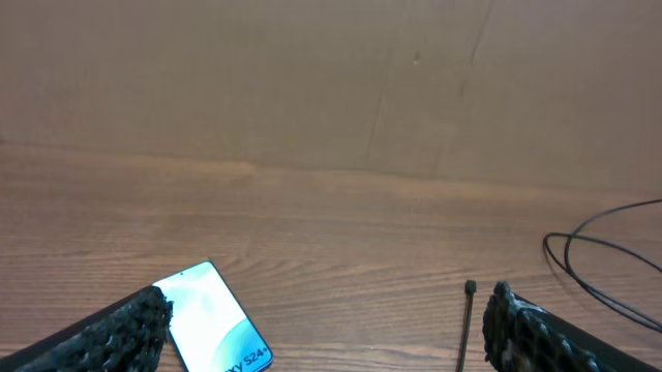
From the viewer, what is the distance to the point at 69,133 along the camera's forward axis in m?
0.607

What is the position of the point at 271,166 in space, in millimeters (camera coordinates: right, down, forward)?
(-118, -39, 655)

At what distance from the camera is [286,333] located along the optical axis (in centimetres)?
36.8

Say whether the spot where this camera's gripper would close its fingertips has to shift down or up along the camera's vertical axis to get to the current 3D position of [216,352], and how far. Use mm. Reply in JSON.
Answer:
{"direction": "down", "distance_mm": 131}

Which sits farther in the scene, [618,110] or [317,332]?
[618,110]

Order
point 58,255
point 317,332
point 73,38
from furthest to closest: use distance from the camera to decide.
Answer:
1. point 73,38
2. point 58,255
3. point 317,332

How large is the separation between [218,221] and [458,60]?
1.593 ft

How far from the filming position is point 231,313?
36.8 centimetres

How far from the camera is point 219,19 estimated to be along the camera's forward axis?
0.527m

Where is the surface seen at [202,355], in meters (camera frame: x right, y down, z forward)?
(-0.127, 0.166, 0.326)

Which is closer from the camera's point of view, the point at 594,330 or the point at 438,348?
the point at 438,348

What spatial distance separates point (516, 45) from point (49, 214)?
78.3cm

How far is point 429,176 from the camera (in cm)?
70.4

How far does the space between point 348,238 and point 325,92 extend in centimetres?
26.4

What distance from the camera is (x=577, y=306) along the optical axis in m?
0.455

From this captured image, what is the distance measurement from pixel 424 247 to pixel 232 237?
0.944 ft

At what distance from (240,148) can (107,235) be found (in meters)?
0.270

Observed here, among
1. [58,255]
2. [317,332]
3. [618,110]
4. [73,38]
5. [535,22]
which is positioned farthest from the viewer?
[618,110]

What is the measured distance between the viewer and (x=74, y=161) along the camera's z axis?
58.5 cm

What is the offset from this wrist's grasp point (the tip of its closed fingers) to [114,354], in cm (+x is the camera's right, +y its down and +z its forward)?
(-4.8, 0.4, -2.1)

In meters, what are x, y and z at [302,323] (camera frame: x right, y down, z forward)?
(-0.033, 0.156, 0.380)

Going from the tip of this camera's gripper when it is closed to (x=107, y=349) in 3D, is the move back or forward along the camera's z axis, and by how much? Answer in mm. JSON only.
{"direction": "back", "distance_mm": 24}

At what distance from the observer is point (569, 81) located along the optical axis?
61.8 cm

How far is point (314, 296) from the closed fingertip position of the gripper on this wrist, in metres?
0.334

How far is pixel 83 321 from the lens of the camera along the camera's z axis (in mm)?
70

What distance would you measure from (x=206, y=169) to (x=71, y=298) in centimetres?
29.9

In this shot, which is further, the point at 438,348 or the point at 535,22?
the point at 535,22
